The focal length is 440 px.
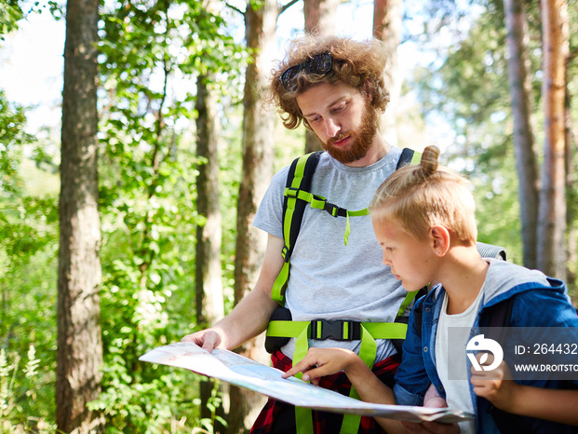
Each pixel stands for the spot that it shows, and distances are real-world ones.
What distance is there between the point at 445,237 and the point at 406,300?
48 centimetres

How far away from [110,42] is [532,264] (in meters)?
7.92

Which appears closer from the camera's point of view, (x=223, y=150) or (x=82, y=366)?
(x=82, y=366)

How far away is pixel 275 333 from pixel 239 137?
12807 millimetres

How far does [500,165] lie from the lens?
15.6 metres

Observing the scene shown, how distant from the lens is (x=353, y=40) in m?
2.22

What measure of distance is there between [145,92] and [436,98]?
19.8 metres

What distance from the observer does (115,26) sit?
13.6 ft

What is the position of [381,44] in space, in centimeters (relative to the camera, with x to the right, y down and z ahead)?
(50, -94, 239)

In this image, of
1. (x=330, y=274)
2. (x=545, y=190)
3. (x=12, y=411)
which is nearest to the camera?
(x=330, y=274)

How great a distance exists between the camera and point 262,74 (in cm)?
460

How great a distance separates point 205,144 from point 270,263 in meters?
3.64

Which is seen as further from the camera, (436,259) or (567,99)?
(567,99)

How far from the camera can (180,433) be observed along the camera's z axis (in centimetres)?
403

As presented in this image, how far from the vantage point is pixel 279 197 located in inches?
81.8

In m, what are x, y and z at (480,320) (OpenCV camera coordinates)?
(0.56, 0.31, 1.28)

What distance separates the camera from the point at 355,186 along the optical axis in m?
1.97

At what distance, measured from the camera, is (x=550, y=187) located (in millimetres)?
7338

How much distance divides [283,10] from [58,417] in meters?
4.97

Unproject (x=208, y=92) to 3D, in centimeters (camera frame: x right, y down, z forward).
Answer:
(-95, -148, 529)

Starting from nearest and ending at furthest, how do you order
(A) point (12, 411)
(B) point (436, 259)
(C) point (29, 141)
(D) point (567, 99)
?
(B) point (436, 259), (A) point (12, 411), (C) point (29, 141), (D) point (567, 99)

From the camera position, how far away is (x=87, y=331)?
3550 millimetres

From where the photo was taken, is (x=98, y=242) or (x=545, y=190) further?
(x=545, y=190)
